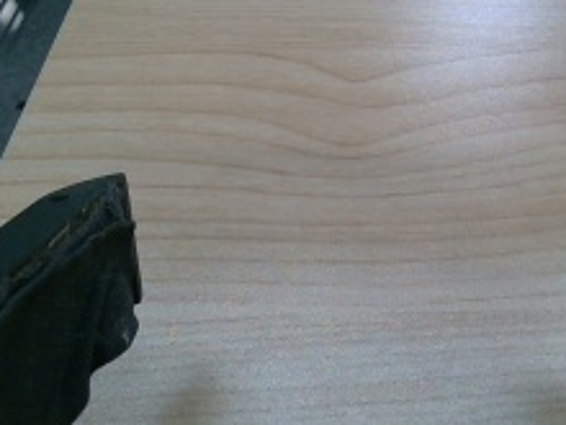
From the camera's viewpoint, the closer of point (423, 130) and point (19, 372) is point (19, 372).
The depth of point (263, 24) is 17.3 centimeters.
Point (168, 318) appears at a camera distance of 12.0 centimeters.
